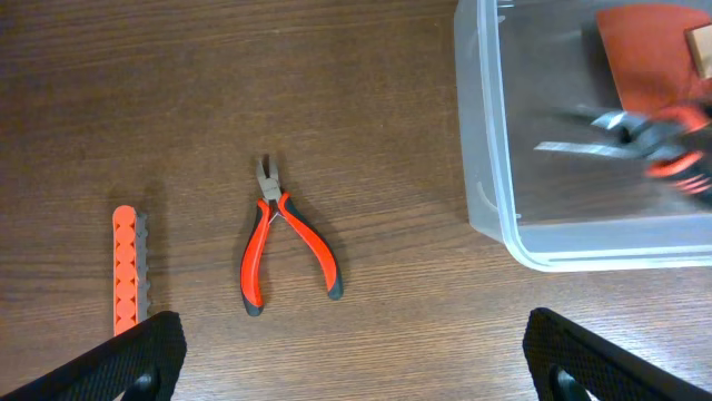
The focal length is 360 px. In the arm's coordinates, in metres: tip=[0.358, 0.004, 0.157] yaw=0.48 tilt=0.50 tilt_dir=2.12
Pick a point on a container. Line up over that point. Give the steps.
Container: pixel (580, 216)
Spot straight below the gripper: (365, 257)
Gap right in the image ~ 0.155 m
Gap up in the image ~ 0.031 m
Image right, in the arm's axes = (cos(yaw), sin(yaw)) = (cos(0.48), sin(0.48)) = (0.887, 0.462)
Image up, in the arm's axes = (-sin(yaw), cos(yaw)) = (-0.462, 0.887)
Move = gap right * image right + gap up * image up = 0.155 * (0.887, 0.462) + 0.031 * (-0.462, 0.887) = (0.123, 0.099) m
Target = tip + move = (0.358, 0.004) + (0.123, 0.099) = (0.481, 0.103) m
Distance to move = sqrt(0.123**2 + 0.099**2) = 0.158 m
Lined up before moving (within 0.02 m)? 0.158 >= 0.02, so no
